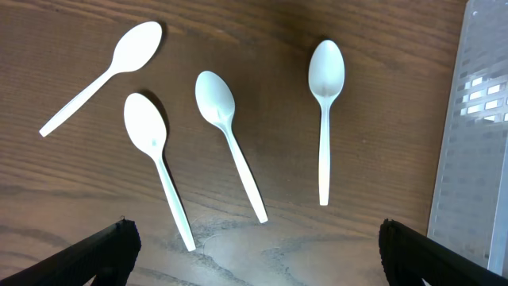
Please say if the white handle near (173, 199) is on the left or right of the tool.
The white handle near (173, 199)? left.
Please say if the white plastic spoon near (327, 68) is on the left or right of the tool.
The white plastic spoon near (327, 68)? right.
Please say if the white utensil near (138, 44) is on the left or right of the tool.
The white utensil near (138, 44)? left.
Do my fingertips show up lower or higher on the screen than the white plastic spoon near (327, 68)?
The fingertips are lower in the frame.
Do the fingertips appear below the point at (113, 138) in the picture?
Yep.
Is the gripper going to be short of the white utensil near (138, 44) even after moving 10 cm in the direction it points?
Yep
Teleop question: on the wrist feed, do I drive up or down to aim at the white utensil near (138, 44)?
Move the hand up.
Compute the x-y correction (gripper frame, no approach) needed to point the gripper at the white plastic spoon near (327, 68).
The gripper should go 7.3 cm to the right and 2.5 cm up.
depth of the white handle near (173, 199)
About 26.5 cm from the camera.
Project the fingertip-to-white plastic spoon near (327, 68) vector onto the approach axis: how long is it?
20.0 cm or so.
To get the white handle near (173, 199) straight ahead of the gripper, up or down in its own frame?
In the end effector's frame, the vertical direction toward the white handle near (173, 199) is down.
